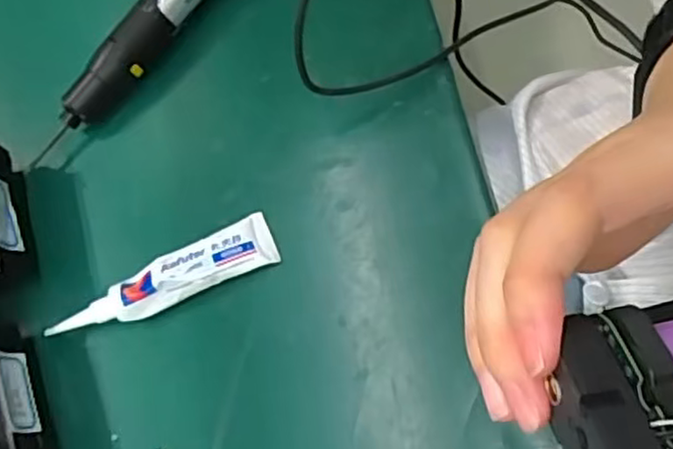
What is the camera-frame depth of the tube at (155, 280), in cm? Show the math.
Edges: (44, 332), (272, 236)
Actual span parallel to the image plane ≈ 16.4 cm
Span in the image = sqrt((272 - 44)^2 + (332 - 236)^2) = 247 px
Focal length ≈ 690 px
Distance = focal length * actual span / span in the image = 690 * 16.4 / 247 = 45.8 cm
